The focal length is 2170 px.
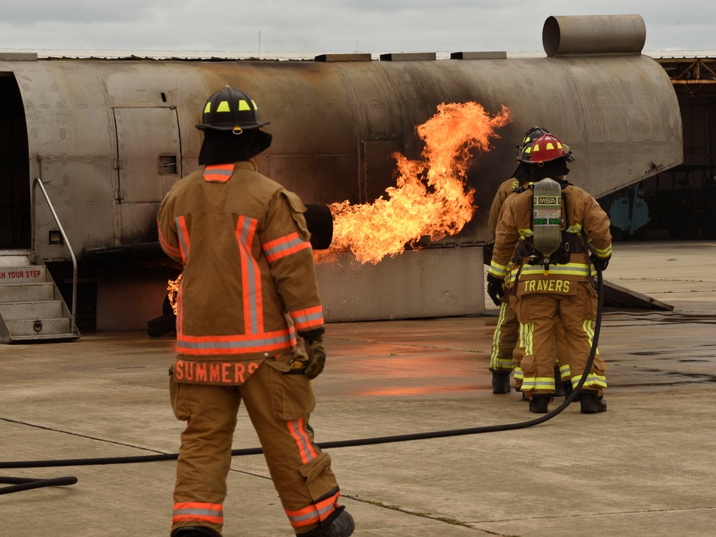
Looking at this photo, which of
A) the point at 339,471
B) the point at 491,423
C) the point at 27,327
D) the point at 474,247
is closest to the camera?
the point at 339,471

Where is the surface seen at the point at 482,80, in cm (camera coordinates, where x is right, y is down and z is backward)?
(183, -277, -3187)

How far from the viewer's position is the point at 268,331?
9.37 m

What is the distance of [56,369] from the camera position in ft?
71.9

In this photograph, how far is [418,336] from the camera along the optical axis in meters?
27.1

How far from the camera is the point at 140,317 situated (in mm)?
29212

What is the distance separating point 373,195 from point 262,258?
21280mm

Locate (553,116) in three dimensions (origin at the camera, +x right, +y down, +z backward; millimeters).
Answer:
(2898, -2252, -32075)

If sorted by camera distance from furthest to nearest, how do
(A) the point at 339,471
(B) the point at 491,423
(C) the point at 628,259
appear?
(C) the point at 628,259 > (B) the point at 491,423 > (A) the point at 339,471

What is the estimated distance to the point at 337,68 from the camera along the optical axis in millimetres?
31386

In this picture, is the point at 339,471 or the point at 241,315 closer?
the point at 241,315

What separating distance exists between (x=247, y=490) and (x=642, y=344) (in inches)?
540

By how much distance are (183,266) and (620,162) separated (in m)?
23.5

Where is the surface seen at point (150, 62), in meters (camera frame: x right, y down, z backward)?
(-2.90, -2.89, -30.32)

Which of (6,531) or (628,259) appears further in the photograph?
(628,259)

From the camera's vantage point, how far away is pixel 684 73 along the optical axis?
62188 millimetres

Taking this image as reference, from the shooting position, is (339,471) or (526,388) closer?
(339,471)

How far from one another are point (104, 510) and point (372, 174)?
20092mm

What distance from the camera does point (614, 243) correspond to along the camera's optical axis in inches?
3072

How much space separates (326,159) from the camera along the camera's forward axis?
99.3ft

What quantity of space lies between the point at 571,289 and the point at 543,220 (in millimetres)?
564

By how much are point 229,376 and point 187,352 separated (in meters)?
0.32

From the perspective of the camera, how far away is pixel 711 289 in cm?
4072
